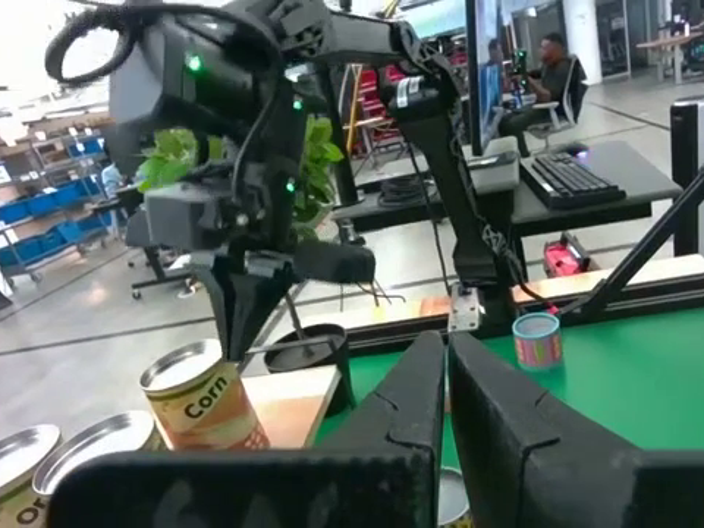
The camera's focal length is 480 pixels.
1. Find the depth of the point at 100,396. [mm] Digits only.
2866
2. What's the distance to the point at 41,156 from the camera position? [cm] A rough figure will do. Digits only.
510
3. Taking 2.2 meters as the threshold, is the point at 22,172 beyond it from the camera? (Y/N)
Y.
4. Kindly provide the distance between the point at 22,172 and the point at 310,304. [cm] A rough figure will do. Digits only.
368
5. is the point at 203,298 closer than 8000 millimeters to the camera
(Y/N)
Y.
